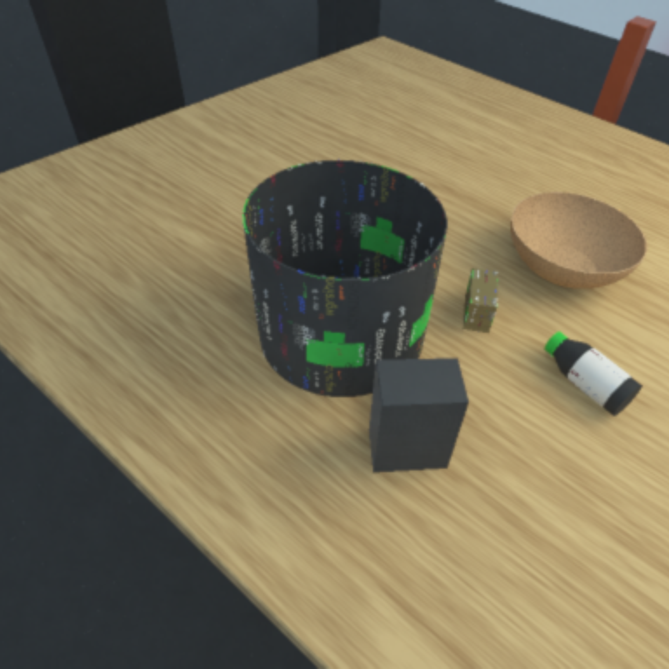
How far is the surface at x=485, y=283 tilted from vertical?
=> roughly 90°
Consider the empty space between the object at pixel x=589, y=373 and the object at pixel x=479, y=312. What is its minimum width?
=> roughly 7.1 centimeters
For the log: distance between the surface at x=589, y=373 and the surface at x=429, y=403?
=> roughly 24.5 centimeters
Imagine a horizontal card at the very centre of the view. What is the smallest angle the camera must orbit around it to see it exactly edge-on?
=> roughly 47°
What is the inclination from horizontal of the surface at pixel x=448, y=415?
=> roughly 90°
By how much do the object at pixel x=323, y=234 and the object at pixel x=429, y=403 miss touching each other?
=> roughly 4.5 centimeters
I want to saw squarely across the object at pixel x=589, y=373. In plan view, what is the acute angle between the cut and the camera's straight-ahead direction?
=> roughly 55°
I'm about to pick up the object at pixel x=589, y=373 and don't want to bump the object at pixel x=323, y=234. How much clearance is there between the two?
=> roughly 14.7 centimeters
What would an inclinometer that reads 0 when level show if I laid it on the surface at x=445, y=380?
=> roughly 0°
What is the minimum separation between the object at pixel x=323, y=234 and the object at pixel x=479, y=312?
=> roughly 5.3 centimeters
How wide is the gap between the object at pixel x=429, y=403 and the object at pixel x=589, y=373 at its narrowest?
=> roughly 16.8 centimeters
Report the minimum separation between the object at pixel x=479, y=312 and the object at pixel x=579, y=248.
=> roughly 5.2 centimeters
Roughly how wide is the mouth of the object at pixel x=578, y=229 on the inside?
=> roughly 18.6 centimeters
